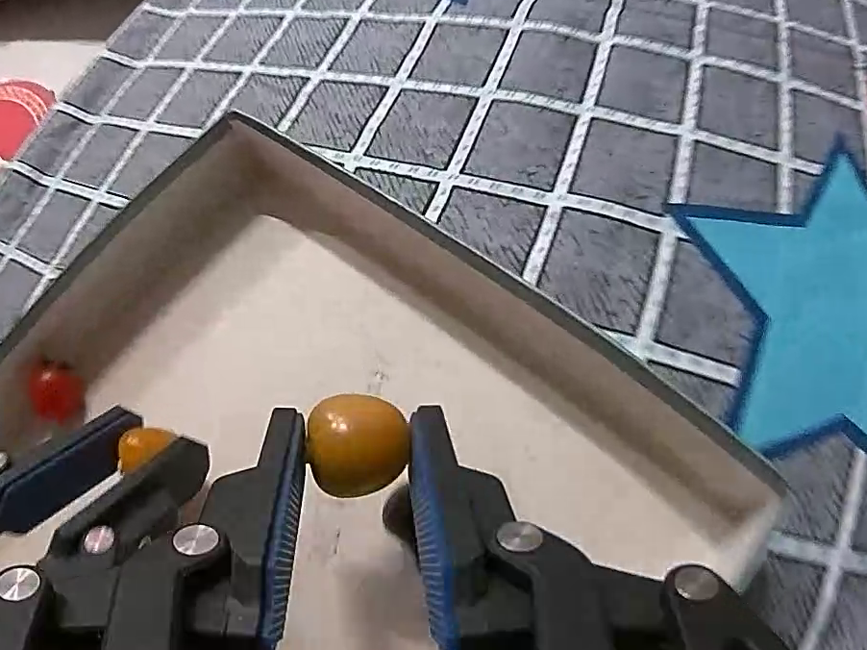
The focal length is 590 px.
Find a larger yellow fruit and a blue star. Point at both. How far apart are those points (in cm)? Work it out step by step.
Larger yellow fruit: at (359, 445), depth ≈ 11.2 cm
Blue star: at (839, 306), depth ≈ 13.8 cm
Difference across the image ≈ 15.2 cm
Depth difference = 13.8 - 11.2 = 2.6 cm
Total distance = sqrt(difference across the image^2 + depth difference^2) = sqrt(15.2^2 + 2.6^2) = 15.4 cm
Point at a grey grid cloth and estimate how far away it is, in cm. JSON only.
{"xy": [560, 123], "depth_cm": 20.2}
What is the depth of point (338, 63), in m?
0.253
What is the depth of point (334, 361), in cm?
18.0
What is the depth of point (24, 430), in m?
0.201
